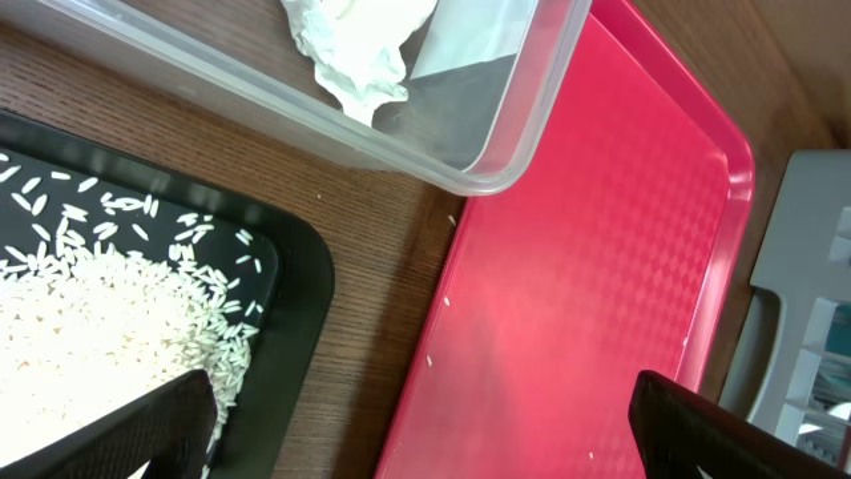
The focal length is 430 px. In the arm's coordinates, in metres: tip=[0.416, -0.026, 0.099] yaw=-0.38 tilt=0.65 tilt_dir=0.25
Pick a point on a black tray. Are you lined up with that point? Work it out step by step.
Black tray: at (302, 290)
Where the gripper would land if lowered vertically: (319, 316)
Offset right in the picture ≈ -0.001 m
Offset up in the picture ≈ 0.006 m
Picture right, in the arm's axes = (cos(yaw), sin(yaw)) = (cos(-0.38), sin(-0.38)) = (0.929, -0.371)
Picture up, in the arm's axes = (-sin(yaw), cos(yaw)) = (0.371, 0.929)
Move = offset right × picture right + offset up × picture up = -0.001 × (0.929, -0.371) + 0.006 × (0.371, 0.929) = (0.001, 0.006) m
Target = tip + move = (0.416, -0.026) + (0.001, 0.006) = (0.417, -0.020) m
Length of the move = √(0.001² + 0.006²) = 0.006 m
Lined up (within 0.02 m)? 0.006 < 0.02, so yes
